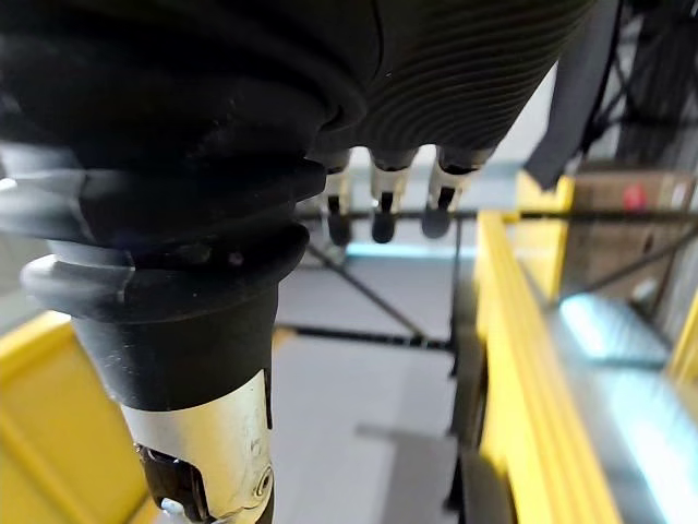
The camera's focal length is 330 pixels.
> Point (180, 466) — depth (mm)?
76 millimetres
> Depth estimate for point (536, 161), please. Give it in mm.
1157 millimetres
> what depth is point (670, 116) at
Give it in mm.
1012 millimetres
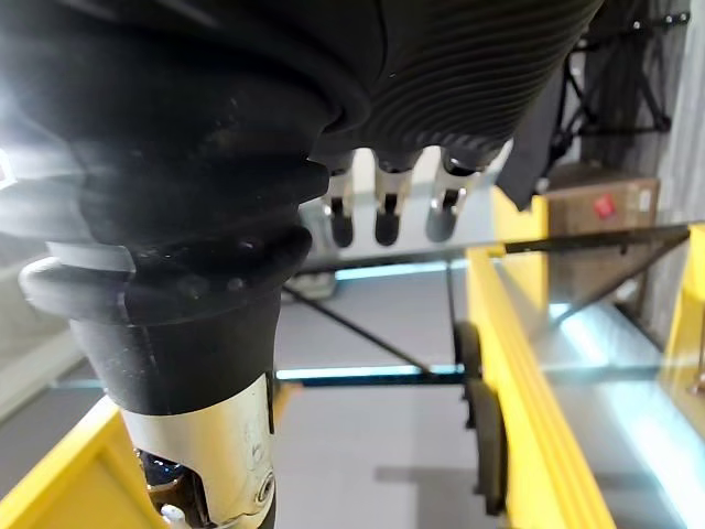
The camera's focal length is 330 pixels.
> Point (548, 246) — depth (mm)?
805 millimetres
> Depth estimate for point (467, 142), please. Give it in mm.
94 millimetres
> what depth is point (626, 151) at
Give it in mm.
1117 millimetres
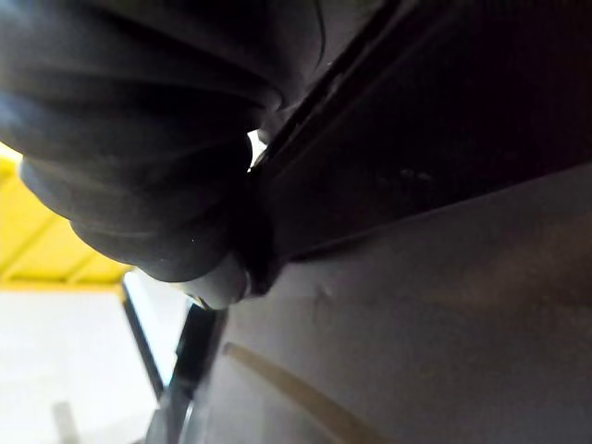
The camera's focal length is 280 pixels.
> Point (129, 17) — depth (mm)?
40 millimetres
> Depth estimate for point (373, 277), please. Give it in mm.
63 millimetres
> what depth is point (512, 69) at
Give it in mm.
49 millimetres
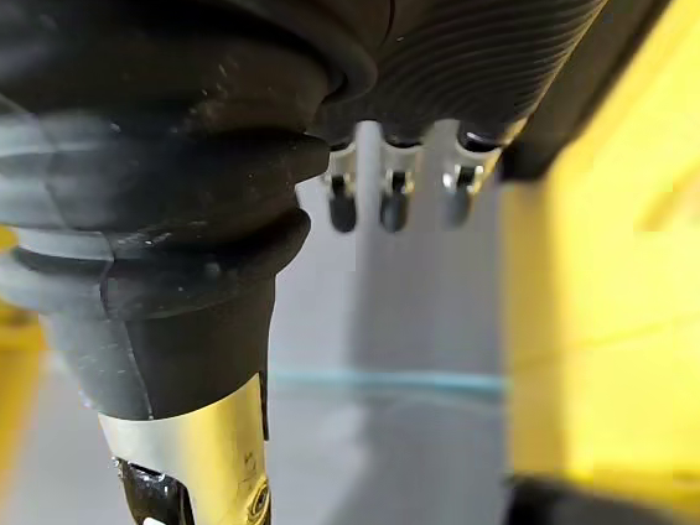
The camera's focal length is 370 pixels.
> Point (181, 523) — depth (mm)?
75 millimetres
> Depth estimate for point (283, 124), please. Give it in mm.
61 millimetres
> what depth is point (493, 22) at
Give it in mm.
67 millimetres
